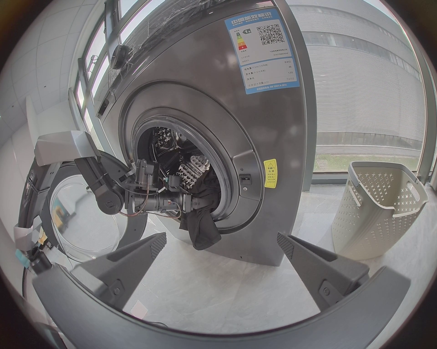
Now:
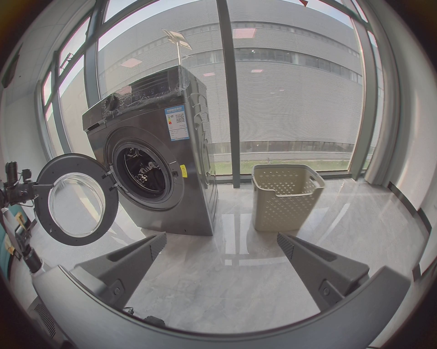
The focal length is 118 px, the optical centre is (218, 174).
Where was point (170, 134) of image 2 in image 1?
[244, 77]
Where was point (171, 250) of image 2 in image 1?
[218, 279]
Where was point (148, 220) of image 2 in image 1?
[189, 236]
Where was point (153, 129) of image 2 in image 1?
[195, 74]
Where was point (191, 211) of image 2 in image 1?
[262, 240]
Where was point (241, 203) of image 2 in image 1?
[314, 214]
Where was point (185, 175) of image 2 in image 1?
[272, 182]
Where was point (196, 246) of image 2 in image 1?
[253, 279]
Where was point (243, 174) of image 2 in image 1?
[314, 172]
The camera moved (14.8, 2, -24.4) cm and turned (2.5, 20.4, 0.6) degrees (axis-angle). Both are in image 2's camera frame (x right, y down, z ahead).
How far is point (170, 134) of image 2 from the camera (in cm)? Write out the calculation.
Match in image 1: (244, 77)
Lens distortion: too large to triangulate
Estimated depth ≈ 36.9 cm
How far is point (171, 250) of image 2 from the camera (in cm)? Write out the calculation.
Match in image 1: (218, 279)
Lens distortion: too large to triangulate
Estimated depth ≈ 61.0 cm
